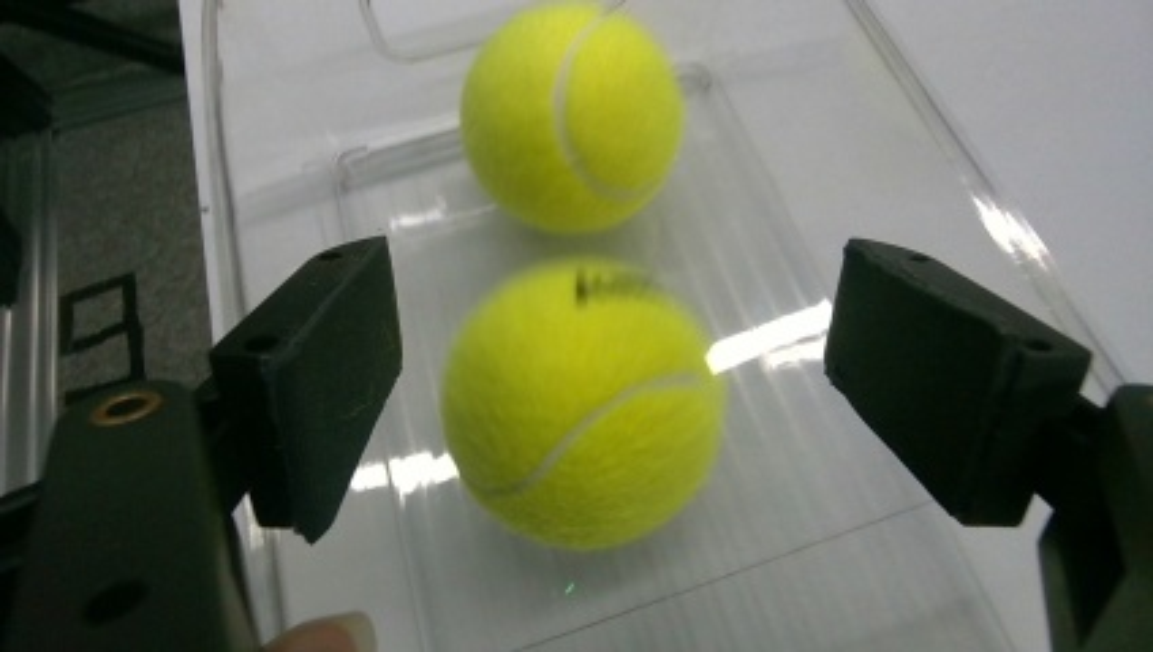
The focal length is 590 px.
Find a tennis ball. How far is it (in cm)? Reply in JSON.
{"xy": [583, 400], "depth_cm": 12.6}
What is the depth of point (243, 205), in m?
0.22
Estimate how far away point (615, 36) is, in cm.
15.2
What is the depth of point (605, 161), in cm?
15.6
